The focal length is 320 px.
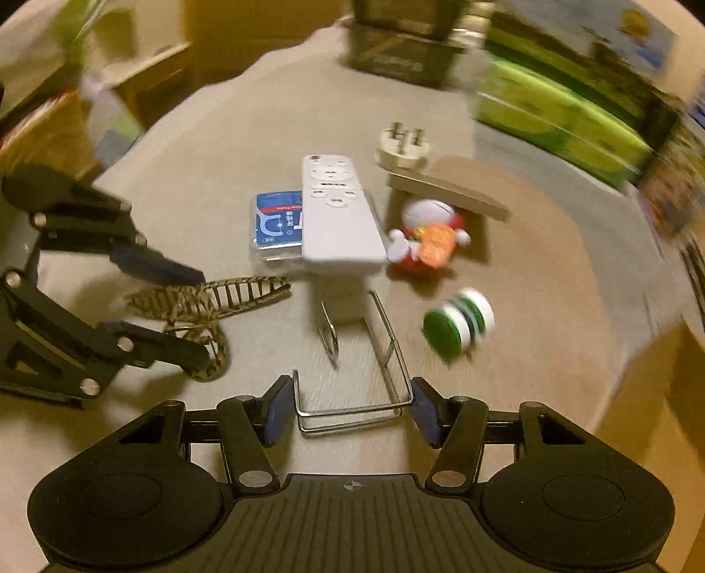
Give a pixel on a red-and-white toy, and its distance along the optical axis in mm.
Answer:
[432, 234], 181 mm

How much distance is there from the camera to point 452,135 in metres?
0.319

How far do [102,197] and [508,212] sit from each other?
0.238 m

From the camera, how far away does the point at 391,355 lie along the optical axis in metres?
0.174

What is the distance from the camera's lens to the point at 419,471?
14.2 centimetres

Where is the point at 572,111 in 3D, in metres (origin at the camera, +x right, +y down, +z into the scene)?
(0.283, -0.247, 0.295)

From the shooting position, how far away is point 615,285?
0.764 feet

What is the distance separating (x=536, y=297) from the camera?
21.0 centimetres

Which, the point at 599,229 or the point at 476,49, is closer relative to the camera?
the point at 599,229

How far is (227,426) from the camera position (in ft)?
0.251

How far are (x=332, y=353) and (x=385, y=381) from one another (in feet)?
0.102

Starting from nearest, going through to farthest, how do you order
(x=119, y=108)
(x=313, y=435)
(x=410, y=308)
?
(x=313, y=435) < (x=410, y=308) < (x=119, y=108)

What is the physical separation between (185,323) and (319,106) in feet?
0.933

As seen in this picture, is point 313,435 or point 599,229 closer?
point 313,435

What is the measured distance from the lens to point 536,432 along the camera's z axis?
68 mm

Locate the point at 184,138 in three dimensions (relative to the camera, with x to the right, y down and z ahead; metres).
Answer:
(-0.164, -0.166, 0.267)

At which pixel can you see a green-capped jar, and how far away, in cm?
(458, 324), 15.9 cm

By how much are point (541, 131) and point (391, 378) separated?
15.36 inches

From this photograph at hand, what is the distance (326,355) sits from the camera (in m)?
0.170

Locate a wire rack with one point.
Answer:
(357,353)
